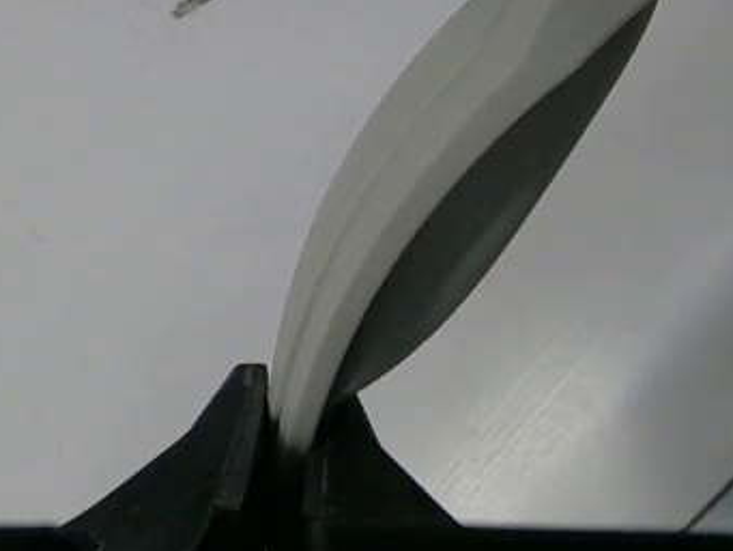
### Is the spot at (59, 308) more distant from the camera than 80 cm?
No.

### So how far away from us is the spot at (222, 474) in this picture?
9.3 cm.

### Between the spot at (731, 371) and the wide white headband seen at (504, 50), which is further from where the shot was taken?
The spot at (731, 371).

